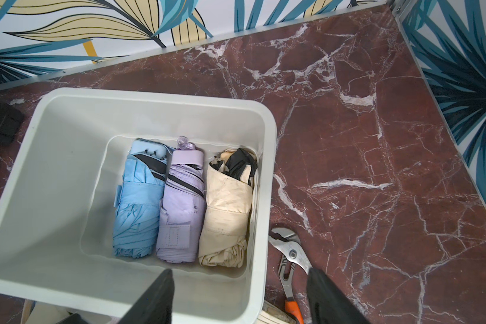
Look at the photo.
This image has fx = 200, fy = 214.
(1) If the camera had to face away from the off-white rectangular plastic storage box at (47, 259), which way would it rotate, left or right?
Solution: right
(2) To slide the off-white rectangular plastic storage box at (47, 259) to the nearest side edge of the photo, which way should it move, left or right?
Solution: left
